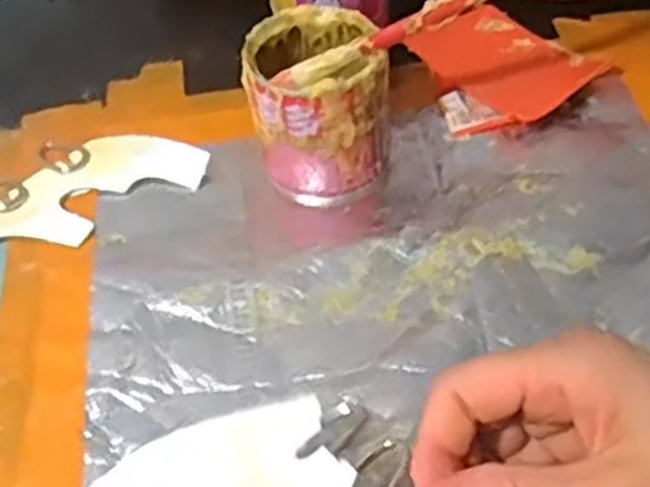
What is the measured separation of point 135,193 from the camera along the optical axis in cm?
44.9

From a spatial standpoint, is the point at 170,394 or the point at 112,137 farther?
the point at 112,137

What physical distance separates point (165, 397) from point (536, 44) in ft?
0.928

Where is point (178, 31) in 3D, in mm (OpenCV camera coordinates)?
(-86, -127, 538)

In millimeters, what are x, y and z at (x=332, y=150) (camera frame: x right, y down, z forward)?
(4, -43, 411)

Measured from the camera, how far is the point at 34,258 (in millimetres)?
423

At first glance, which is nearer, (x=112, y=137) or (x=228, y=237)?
(x=228, y=237)

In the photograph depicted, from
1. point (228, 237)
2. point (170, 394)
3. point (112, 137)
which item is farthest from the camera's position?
point (112, 137)

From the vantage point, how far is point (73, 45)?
1.756 ft

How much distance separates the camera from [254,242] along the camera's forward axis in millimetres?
421

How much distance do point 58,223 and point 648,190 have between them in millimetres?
283

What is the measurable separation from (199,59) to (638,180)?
0.255 m

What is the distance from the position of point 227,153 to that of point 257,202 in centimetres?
3.9

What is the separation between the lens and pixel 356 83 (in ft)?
1.286

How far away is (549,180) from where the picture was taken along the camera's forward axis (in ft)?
1.400

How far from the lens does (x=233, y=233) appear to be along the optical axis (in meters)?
0.425

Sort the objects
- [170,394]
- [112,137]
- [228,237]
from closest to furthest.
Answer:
[170,394] < [228,237] < [112,137]

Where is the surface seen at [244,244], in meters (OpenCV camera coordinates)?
(-0.037, 0.000, 0.420)

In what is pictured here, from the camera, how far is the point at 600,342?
265mm

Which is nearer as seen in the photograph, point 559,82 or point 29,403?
point 29,403

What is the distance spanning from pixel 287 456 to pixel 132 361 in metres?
0.104

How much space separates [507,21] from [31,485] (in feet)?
1.142

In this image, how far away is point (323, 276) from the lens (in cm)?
40.6
